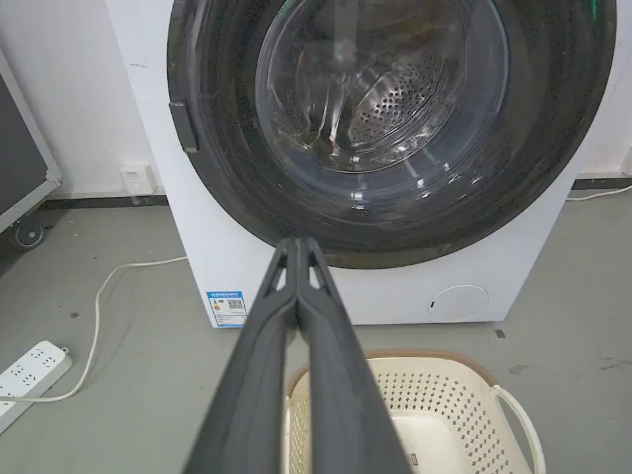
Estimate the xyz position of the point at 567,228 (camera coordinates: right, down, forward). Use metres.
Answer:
(0.727, -0.025, 0.937)

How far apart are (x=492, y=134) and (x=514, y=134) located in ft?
0.093

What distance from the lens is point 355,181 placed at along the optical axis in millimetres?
502

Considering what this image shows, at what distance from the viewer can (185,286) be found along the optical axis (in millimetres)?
812

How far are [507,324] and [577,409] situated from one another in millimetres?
186

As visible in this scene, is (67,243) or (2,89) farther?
(67,243)

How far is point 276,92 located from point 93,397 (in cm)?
65.2

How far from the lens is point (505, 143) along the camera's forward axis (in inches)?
15.57

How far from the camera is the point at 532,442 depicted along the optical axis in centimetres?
36.5

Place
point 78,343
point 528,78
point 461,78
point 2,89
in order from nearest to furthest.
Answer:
1. point 528,78
2. point 461,78
3. point 78,343
4. point 2,89

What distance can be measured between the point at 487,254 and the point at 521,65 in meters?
0.299

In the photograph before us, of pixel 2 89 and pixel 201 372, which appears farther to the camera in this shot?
pixel 2 89

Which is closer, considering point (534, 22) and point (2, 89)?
point (534, 22)

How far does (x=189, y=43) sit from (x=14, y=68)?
934mm

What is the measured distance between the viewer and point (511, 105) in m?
0.381

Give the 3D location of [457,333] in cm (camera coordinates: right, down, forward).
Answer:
(29.2, 20.3, 68.2)

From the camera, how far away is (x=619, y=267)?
806mm

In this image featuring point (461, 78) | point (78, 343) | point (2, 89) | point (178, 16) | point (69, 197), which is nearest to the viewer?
point (178, 16)

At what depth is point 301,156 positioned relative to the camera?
1.538 ft

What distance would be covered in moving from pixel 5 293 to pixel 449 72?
1.174m

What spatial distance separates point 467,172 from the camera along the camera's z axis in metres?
0.435

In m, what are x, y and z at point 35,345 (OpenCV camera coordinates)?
(-0.641, 0.250, 0.691)

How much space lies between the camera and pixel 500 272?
0.574 metres
